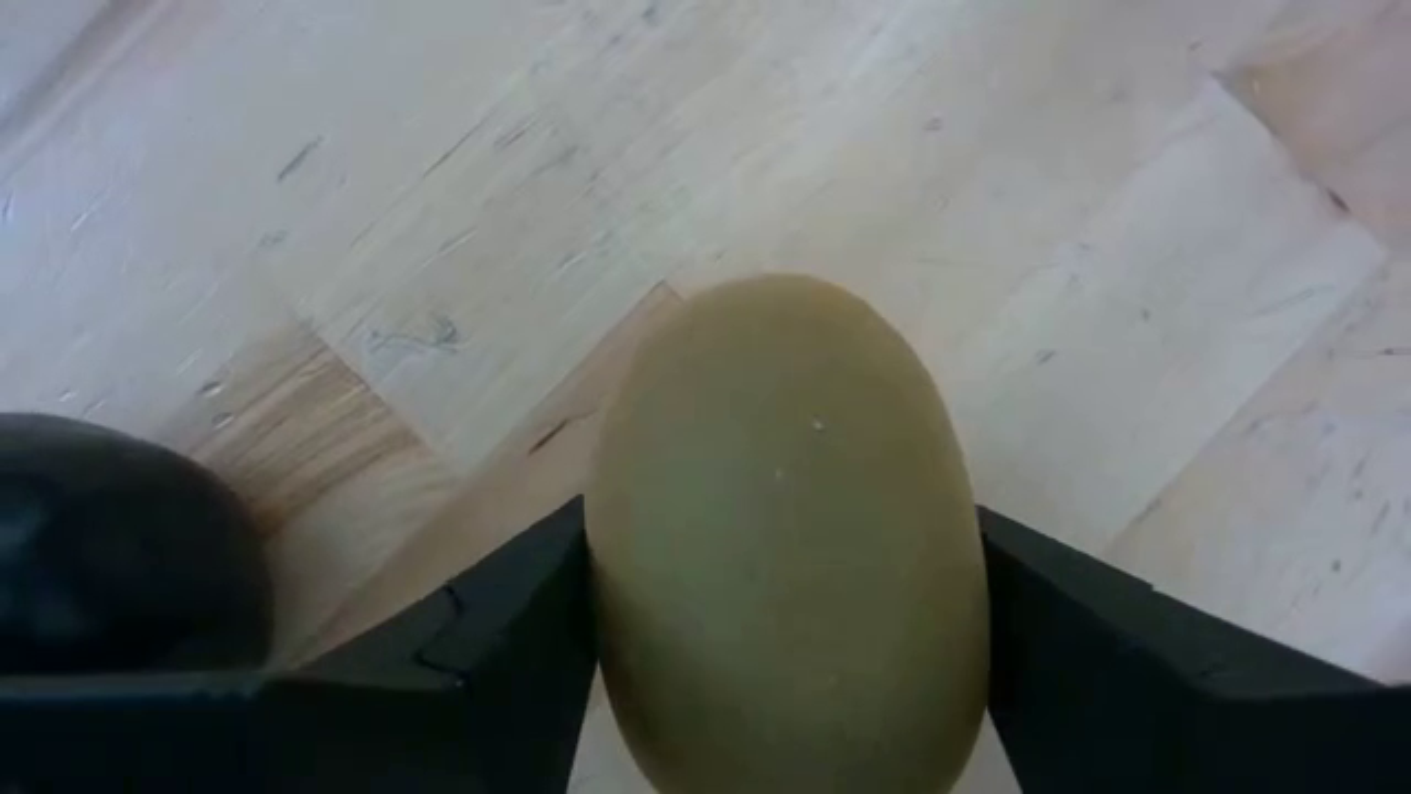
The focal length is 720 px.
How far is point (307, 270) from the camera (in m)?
0.120
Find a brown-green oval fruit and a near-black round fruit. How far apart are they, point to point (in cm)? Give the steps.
Brown-green oval fruit: at (783, 508), depth ~ 7.7 cm
Near-black round fruit: at (111, 561), depth ~ 8.9 cm
Gap across the image ~ 8.4 cm
Depth gap = 8.9 - 7.7 = 1.2 cm
Straight-line distance = sqrt(gap across the image**2 + depth gap**2) = sqrt(8.4**2 + 1.2**2) = 8.5 cm
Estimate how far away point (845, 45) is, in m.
0.121
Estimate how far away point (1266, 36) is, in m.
0.122
